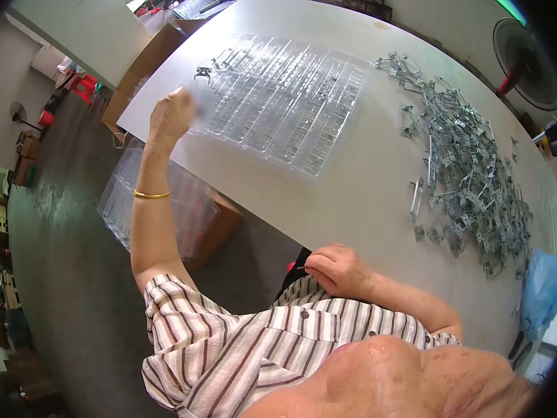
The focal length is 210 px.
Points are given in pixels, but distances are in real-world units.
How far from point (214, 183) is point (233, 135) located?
5.00 inches

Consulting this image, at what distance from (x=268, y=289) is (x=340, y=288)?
33.97 inches

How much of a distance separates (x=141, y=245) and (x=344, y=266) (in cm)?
33.8

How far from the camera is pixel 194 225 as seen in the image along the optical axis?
2.038 feet

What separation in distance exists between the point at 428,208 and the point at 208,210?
66.0 cm

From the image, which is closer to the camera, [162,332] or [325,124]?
[162,332]

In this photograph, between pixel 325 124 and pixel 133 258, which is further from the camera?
pixel 325 124

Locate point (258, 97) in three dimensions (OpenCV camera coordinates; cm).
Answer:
(-4.0, -24.9, 43.1)

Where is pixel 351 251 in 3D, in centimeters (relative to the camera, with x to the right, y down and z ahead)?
(13.4, 7.6, 37.2)

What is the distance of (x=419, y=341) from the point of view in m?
0.21

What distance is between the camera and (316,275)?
1.202ft

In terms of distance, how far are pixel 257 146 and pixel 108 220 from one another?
67.4cm

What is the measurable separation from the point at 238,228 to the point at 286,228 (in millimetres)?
805

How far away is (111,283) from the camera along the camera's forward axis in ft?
4.04

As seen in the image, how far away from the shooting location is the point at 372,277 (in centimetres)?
35.4

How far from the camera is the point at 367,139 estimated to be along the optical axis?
43.8 cm

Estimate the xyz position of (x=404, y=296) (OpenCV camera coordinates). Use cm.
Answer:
(24.1, 16.1, 32.8)

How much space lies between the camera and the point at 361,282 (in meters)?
0.35

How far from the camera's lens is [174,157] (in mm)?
511

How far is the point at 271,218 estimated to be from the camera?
45.5cm

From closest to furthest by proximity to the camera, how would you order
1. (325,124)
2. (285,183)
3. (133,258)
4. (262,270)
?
(133,258) < (325,124) < (285,183) < (262,270)

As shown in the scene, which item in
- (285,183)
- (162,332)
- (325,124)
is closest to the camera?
(162,332)
